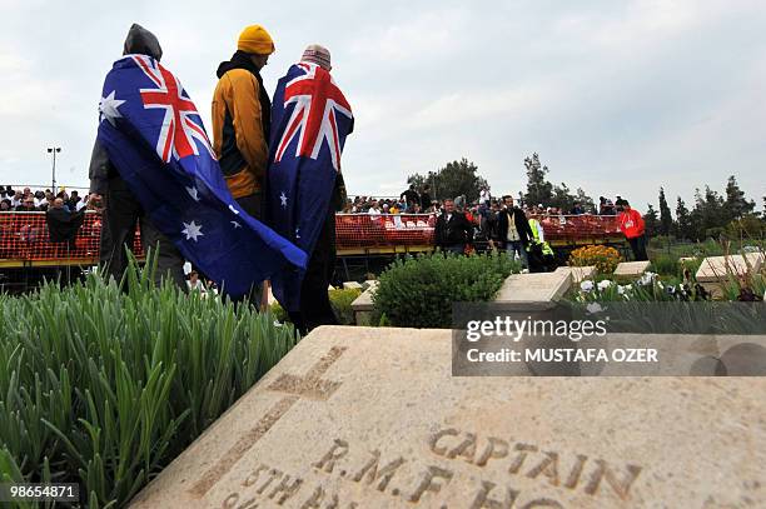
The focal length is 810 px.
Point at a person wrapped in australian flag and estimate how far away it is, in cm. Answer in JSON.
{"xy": [308, 180], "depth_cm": 424.8}
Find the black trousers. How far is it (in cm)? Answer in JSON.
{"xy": [318, 283], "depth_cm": 434.4}
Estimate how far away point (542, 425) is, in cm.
215.3
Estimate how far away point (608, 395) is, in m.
2.167
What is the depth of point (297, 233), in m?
4.277
